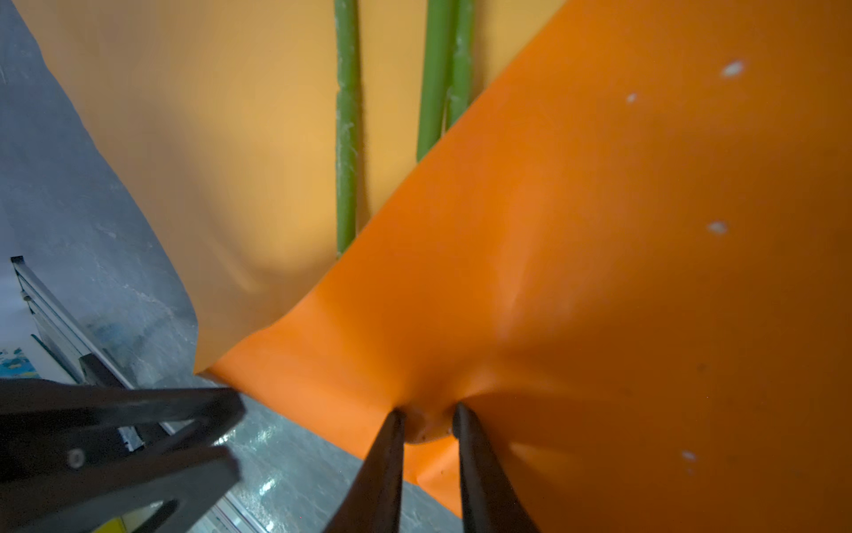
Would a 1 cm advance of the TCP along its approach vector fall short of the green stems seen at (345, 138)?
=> Yes
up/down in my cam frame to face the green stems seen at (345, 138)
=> up
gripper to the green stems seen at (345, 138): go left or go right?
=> left
